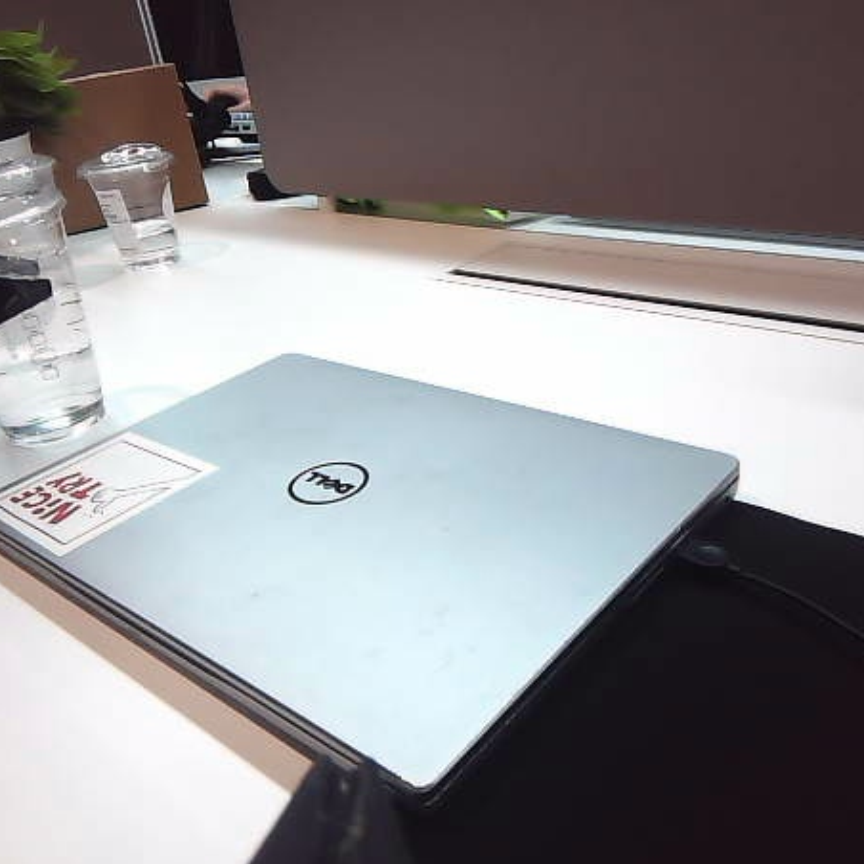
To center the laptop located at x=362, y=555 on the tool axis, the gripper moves 2.5 cm to the left and 14.7 cm down.
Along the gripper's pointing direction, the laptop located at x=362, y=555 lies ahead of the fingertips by 23.0 cm.
